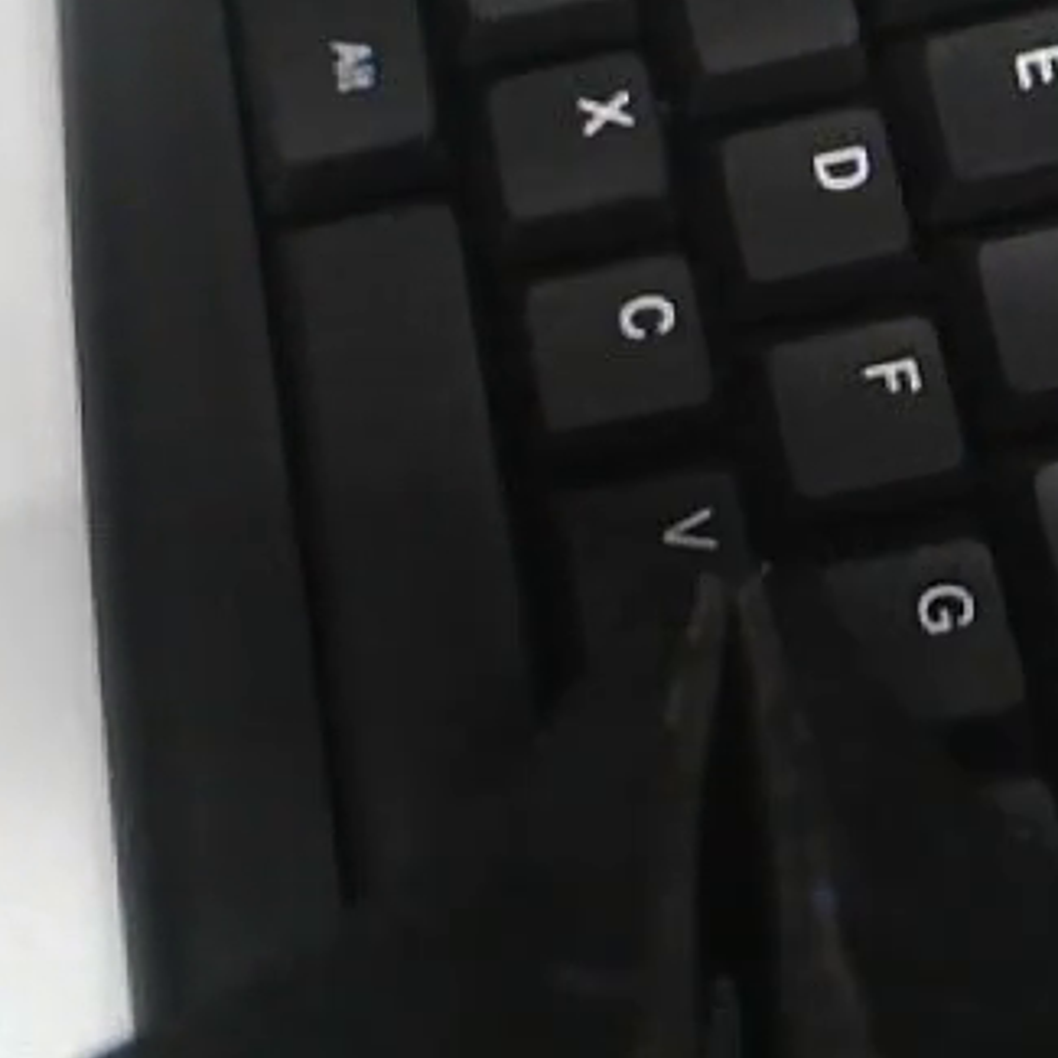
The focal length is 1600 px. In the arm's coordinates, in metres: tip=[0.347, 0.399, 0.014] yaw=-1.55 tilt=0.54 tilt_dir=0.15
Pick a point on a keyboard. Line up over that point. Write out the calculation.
Keyboard: pixel (971, 92)
Going straight down, the gripper lands at: (730, 765)
Error right in the picture: about 0.019 m
Error up in the picture: about 0.056 m
Picture right, in the arm's axes = (cos(yaw), sin(yaw)) = (cos(-1.55), sin(-1.55)) = (0.021, -1.000)
Picture up, in the arm's axes = (-sin(yaw), cos(yaw)) = (1.000, 0.021)
Move = error right * picture right + error up * picture up = 0.019 * (0.021, -1.000) + 0.056 * (1.000, 0.021) = (0.056, -0.018) m
Target = tip + move = (0.347, 0.399) + (0.056, -0.018) = (0.403, 0.381) m
Length of the move = sqrt(0.056^2 + (-0.018)^2) = 0.059 m
Lined up before the move (within 0.02 m)? 0.059 >= 0.02, so no
